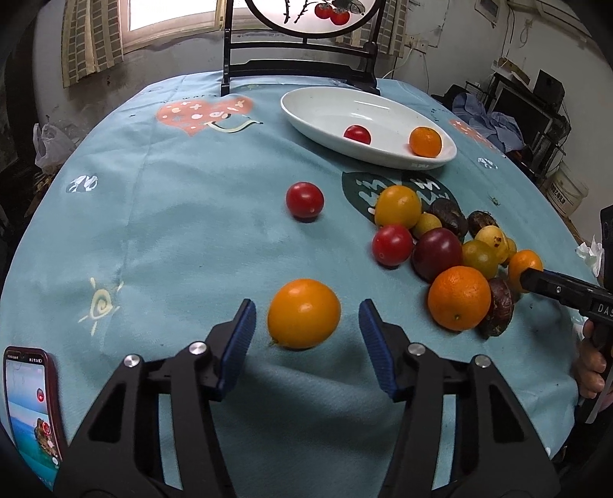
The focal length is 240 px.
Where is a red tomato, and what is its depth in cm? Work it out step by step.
Position in the image: (392, 243)
Edges: (389, 225), (395, 266)
Span in pixels = √((395 − 389)² + (266 − 225)²) = 41 px
True span ≈ 2.8 cm
Distance from the camera = focal length × true span / span in pixels = 240 × 2.8 / 41 = 16.4 cm
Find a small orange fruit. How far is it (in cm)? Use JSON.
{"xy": [460, 294], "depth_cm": 11.5}
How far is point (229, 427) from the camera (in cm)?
8.6
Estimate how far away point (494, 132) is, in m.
0.793
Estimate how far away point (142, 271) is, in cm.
13.4
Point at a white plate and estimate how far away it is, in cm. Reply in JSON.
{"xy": [320, 113], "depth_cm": 32.6}
